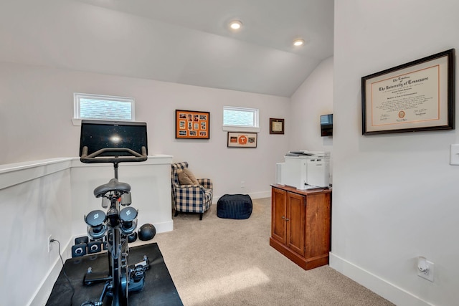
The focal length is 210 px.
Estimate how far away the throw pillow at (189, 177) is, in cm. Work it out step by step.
Edge pixels: (178, 179), (197, 179)
Real span ~ 33.0 cm
Apparent span = 197 - 178 = 19 px
Depth = focal length * real span / apparent span = 210 * 33.0 / 19 = 364.7 cm
